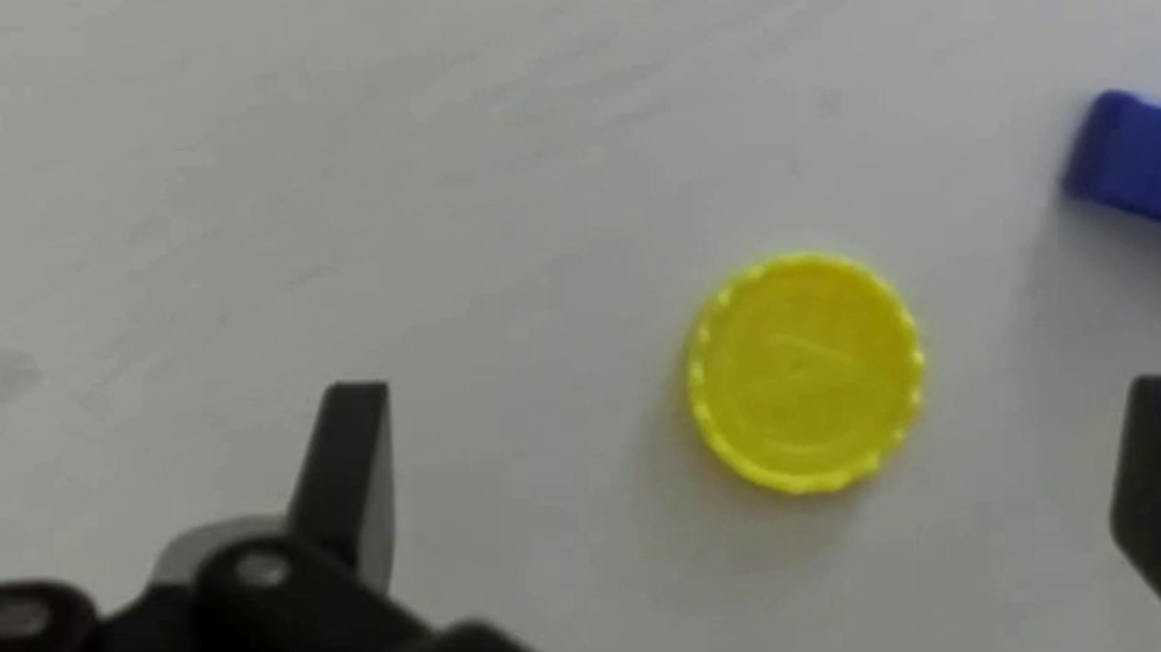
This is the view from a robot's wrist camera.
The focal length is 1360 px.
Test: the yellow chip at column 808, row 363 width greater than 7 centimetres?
No.
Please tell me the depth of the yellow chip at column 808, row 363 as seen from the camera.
Maybe 180 millimetres.
